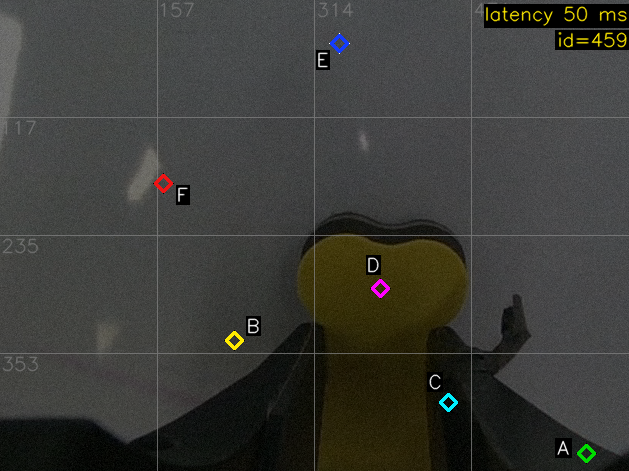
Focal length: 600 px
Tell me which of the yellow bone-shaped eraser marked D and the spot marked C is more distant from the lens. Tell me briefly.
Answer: I'd go with the yellow bone-shaped eraser marked D.
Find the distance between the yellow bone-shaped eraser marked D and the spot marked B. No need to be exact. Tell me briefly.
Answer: About 45mm, straight-line.
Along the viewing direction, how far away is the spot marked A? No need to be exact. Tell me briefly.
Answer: Maybe 68mm.
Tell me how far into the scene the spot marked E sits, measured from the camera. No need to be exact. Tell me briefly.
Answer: About 133mm from the camera.
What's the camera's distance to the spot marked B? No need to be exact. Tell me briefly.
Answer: Maybe 155mm.
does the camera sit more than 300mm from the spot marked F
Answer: No
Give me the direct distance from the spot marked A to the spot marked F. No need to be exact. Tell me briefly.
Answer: Roughly 107mm in a straight line.
